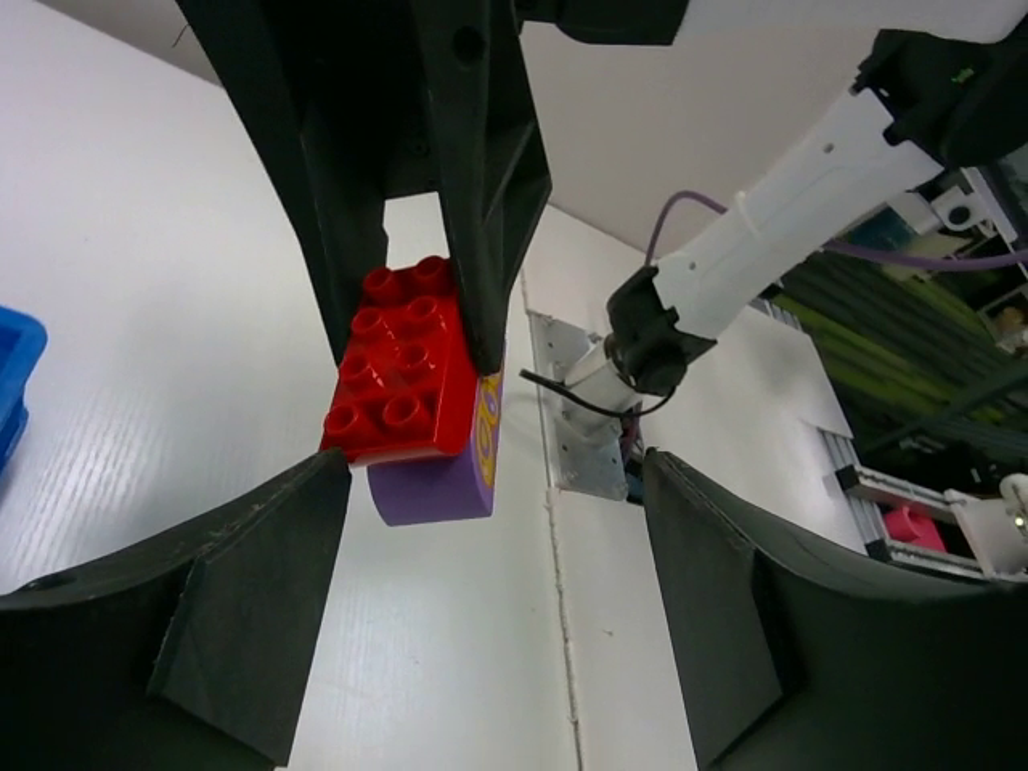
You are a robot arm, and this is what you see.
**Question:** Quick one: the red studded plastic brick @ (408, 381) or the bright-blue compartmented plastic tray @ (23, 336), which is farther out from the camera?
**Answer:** The bright-blue compartmented plastic tray.

